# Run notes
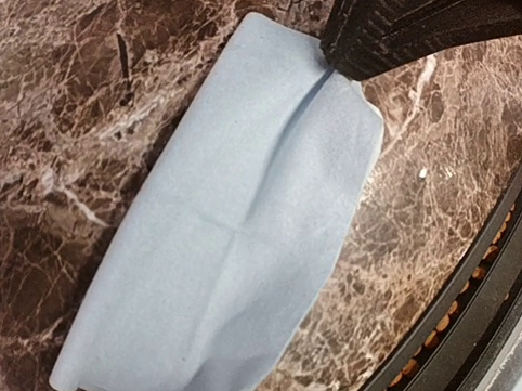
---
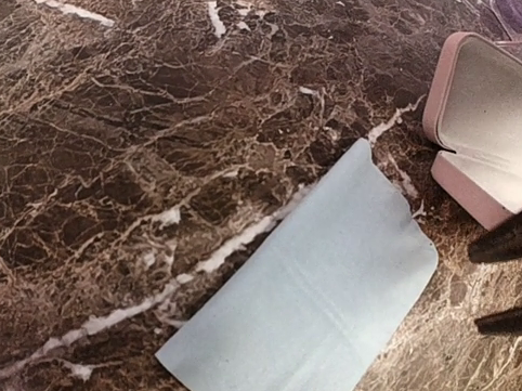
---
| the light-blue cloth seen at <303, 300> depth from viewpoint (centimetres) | 15.4 |
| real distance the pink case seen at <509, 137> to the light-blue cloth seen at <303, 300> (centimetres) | 17.5 |
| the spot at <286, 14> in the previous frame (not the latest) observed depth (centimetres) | 13.0 |
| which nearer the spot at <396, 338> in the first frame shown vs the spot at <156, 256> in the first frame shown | spot at <156, 256> in the first frame shown |
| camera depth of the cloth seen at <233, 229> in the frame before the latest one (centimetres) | 10.9 |
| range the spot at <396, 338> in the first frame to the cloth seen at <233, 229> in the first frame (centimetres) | 7.9 |
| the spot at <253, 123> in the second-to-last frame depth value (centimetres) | 11.5 |
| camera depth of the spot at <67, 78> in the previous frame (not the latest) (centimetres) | 10.4 |
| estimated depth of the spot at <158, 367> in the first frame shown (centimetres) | 9.7 |
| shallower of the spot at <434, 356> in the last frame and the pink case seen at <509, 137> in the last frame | spot at <434, 356> in the last frame |
